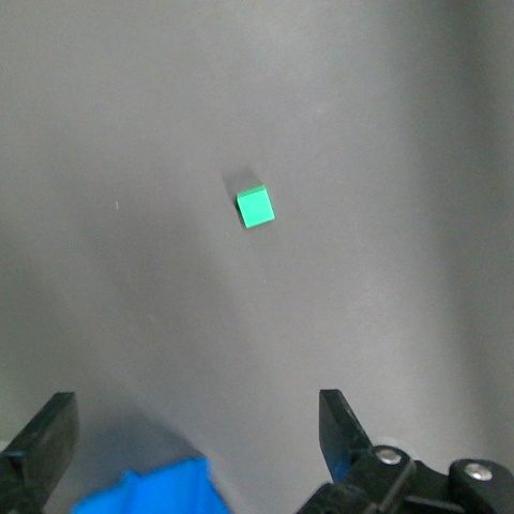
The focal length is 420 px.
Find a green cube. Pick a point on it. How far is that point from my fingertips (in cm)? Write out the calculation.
Where the fingertips would meet: pixel (200, 418), depth ≈ 16.4 cm
Green cube: pixel (255, 206), depth ≈ 49.6 cm
Ahead = object depth - fingertip depth = 49.6 - 16.4 = 33.2 cm
Right of the fingertips ≈ 4.5 cm
Down from the fingertips ≈ -12.8 cm
Distance = √(ahead² + right² + down²) = √(33.2² + 4.5² + (-12.8)²) = 35.9 cm
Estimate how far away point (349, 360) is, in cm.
58.3
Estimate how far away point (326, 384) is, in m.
0.60
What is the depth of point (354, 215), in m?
0.52
